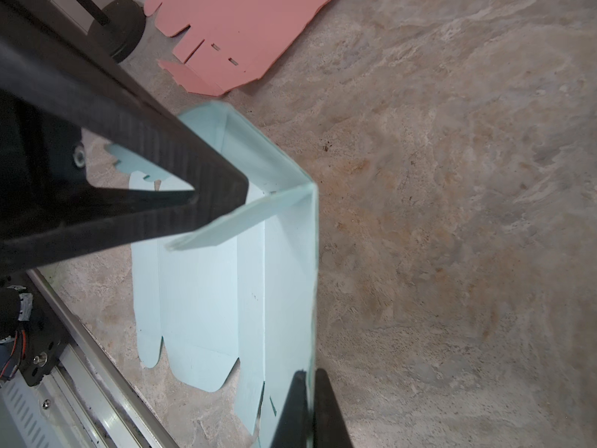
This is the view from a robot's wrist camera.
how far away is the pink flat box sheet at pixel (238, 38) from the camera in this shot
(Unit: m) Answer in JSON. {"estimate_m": 0.360}
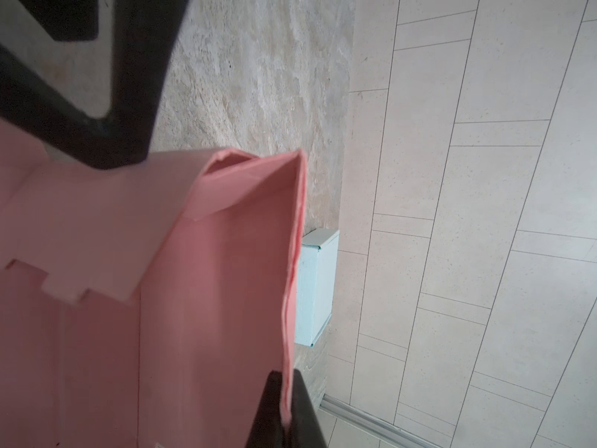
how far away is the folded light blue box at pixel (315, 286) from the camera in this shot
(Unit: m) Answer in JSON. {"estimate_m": 0.372}
